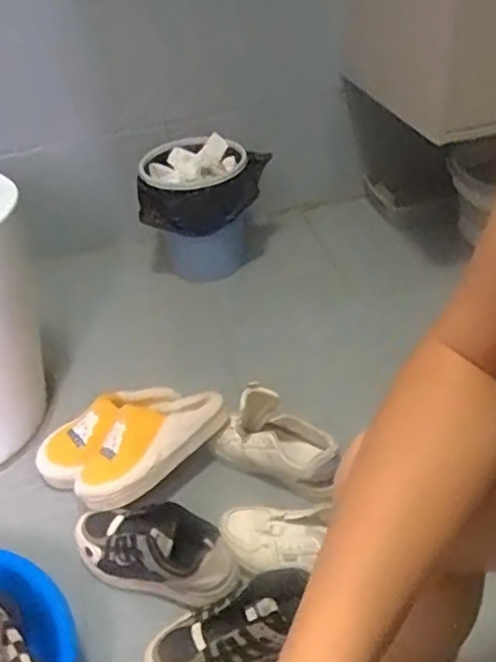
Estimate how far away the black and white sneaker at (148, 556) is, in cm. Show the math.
Edge pixels: (74, 530), (241, 577)
Actual size across the view ≈ 23.0 cm
Apparent size = √((241 − 74)² + (577 − 530)²) = 173 px
Focal length ≈ 650 px
Depth = focal length × actual size / apparent size = 650 × 23.0 / 173 = 86.4 cm
